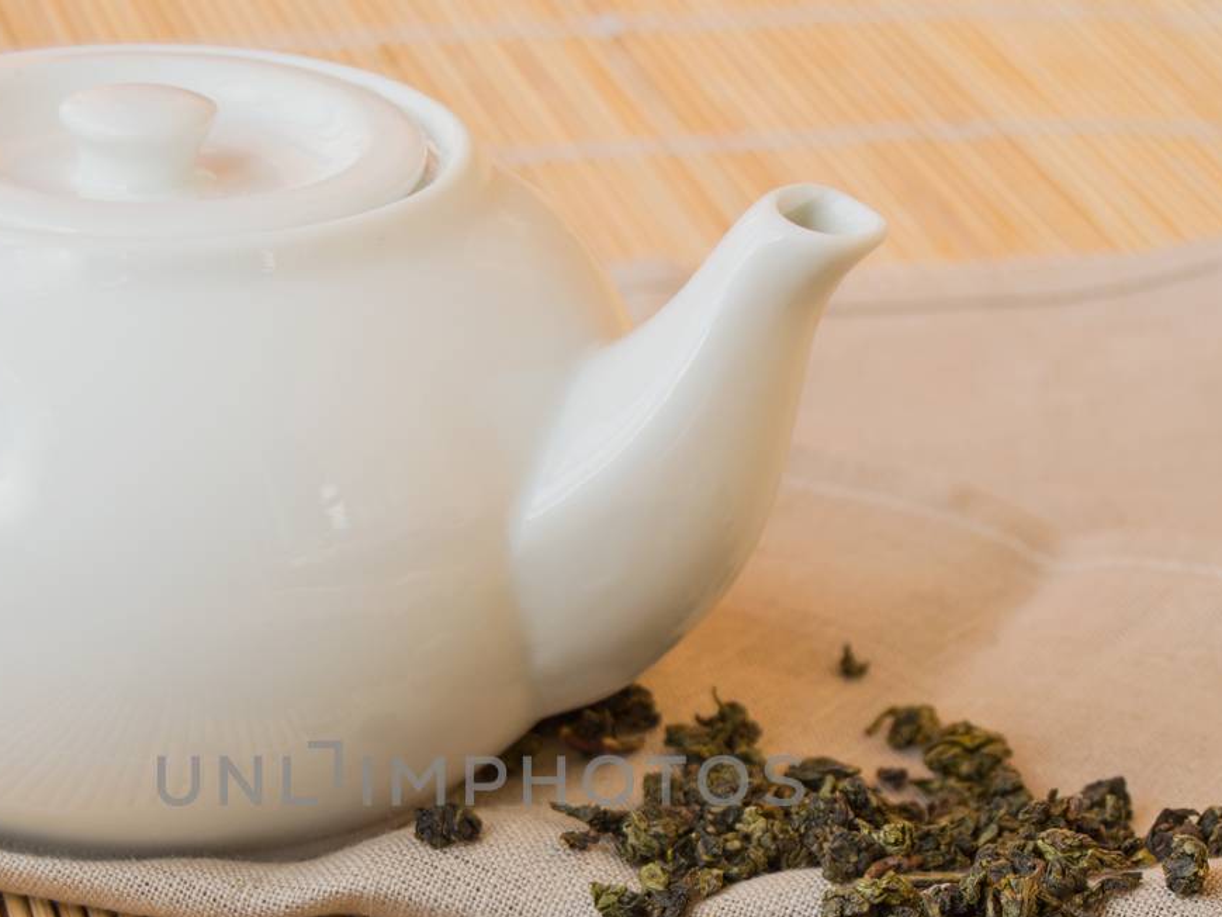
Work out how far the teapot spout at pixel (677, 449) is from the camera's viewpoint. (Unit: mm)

466 mm

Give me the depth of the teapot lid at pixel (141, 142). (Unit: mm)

455 mm

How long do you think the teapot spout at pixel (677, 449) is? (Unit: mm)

79 mm

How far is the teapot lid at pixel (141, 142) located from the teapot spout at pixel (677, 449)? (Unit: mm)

82 mm

